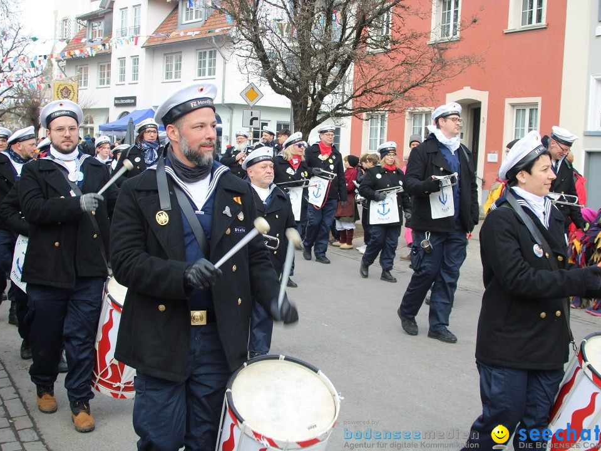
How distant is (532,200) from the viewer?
3.58 meters

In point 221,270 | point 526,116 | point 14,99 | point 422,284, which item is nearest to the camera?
point 221,270

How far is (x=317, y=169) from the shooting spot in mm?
11056

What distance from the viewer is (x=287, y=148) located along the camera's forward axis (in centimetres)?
1080

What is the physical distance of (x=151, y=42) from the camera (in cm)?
3919

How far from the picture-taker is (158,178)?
288cm

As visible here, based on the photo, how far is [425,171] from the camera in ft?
21.9

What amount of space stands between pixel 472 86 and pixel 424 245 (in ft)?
48.0

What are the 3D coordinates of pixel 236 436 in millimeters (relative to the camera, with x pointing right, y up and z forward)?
(-261, -868, 2689)

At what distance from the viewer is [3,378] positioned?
546cm

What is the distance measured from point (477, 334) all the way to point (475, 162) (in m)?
17.9

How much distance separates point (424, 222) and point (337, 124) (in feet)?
38.5

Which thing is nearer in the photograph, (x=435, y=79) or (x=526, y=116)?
(x=435, y=79)

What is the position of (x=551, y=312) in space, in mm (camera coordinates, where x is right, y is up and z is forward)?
(1339, -465, 3494)

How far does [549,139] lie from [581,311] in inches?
88.7

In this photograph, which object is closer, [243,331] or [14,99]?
[243,331]

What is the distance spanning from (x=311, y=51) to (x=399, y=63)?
7.33ft

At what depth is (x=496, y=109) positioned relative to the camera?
758 inches

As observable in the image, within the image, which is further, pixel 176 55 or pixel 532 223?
pixel 176 55

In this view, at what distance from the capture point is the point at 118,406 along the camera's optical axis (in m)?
4.94

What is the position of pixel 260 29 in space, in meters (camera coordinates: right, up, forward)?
(-0.83, 4.09, 13.69)

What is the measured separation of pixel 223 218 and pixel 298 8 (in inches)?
458

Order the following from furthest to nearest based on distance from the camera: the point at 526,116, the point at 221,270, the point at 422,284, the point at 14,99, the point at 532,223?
the point at 14,99 > the point at 526,116 > the point at 422,284 > the point at 532,223 > the point at 221,270
